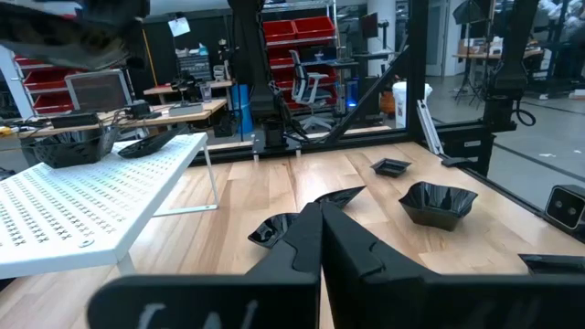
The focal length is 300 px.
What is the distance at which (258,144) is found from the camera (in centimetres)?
77.8

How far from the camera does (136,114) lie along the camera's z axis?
1.948 m

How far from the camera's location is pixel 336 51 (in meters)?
3.824

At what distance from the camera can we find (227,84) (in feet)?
11.149

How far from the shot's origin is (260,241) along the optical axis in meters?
0.375

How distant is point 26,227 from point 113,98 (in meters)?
2.959

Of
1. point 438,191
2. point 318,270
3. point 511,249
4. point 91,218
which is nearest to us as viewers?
point 318,270

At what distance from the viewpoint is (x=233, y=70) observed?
361.0 cm

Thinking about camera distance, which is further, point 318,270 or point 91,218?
point 91,218

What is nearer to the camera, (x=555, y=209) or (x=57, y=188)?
(x=57, y=188)

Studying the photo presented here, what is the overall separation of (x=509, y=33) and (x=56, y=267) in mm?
852

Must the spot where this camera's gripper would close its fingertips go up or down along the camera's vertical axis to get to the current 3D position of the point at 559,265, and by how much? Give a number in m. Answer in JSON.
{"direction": "down", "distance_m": 0.082}

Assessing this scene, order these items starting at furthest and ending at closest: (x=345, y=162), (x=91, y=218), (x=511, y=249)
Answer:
1. (x=345, y=162)
2. (x=511, y=249)
3. (x=91, y=218)

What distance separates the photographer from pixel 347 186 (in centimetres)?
55.3

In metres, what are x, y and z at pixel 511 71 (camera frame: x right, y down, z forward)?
(0.491, -0.218, 0.665)

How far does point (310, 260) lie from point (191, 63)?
389.0cm

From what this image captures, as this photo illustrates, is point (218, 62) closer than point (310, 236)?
No

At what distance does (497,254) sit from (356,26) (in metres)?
3.965

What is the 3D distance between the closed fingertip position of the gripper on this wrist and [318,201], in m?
0.376

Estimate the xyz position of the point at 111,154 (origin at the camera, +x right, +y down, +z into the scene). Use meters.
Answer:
(-0.255, -0.018, 0.408)

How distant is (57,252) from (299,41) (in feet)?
13.344

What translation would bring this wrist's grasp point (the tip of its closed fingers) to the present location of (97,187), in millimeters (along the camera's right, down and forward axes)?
(-210, 1, 187)

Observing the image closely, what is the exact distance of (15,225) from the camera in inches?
9.37

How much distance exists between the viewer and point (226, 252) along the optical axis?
404mm

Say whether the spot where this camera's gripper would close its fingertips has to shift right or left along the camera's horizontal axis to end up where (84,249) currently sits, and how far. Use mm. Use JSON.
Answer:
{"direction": "left", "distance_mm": 149}

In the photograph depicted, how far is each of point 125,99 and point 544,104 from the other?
505.8 centimetres

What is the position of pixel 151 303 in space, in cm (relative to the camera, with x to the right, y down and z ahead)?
(-1.6, 1.6, 3.4)
